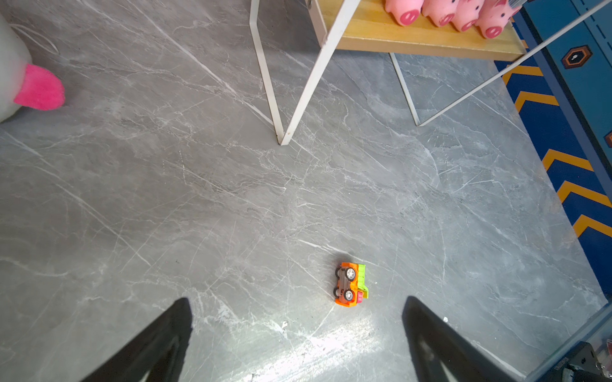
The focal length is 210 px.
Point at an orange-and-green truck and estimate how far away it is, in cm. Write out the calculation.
Location: (351, 291)
Opposite edges: (337, 284), (364, 284)
Apparent size = 364 − 337 = 27 px
True size ≈ 3.3 cm
Depth = focal length × true size ÷ apparent size = 210 × 3.3 ÷ 27 = 25.7 cm
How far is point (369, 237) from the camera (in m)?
0.315
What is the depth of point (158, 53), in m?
0.283
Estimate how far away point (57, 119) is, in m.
0.227
